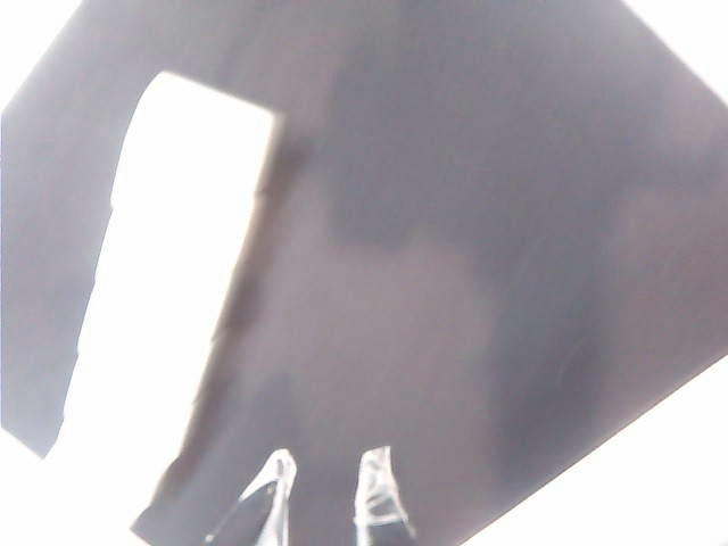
Query: How far into the scene is pixel (238,73), counting from the camera in meters? No need to be exact. Use a full sentence.
Result: From the viewpoint of this photo, pixel (238,73) is 0.20 m away.
Query: Depth to pixel (509,386), please. [meters] No need to be exact. Use a full sentence.
Result: In camera coordinates, pixel (509,386) has a depth of 0.23 m.
Query: Pixel (193,47) vs pixel (8,399), which is nearer the lens? Use a full sentence.
Result: When pixel (193,47) and pixel (8,399) are compared by distance to the camera, the closer is pixel (193,47).
Query: From the camera, how far is pixel (663,280) in meters? No need to be exact. Use a full sentence.
Result: Relative to the camera, pixel (663,280) sits at a depth of 0.21 m.
Query: I need to know if pixel (35,124) is closer than 0.5 m to the camera. (yes/no)
Result: Yes.
